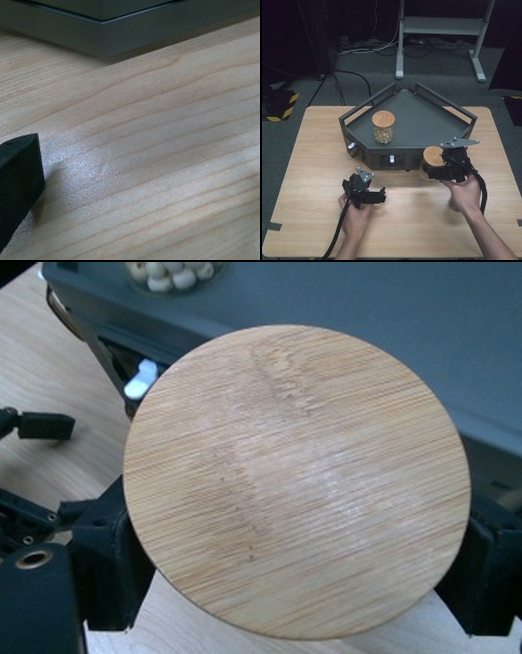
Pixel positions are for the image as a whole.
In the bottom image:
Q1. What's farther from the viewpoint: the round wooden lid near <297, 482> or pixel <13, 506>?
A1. Pixel <13, 506>.

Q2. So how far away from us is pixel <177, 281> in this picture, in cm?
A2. 19.3 centimeters.

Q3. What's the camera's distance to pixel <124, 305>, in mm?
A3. 173 millimeters.

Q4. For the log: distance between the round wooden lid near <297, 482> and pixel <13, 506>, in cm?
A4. 22.3 centimeters.

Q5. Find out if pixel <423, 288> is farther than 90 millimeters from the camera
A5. Yes.

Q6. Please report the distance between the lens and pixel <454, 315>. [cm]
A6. 18.4 centimeters.

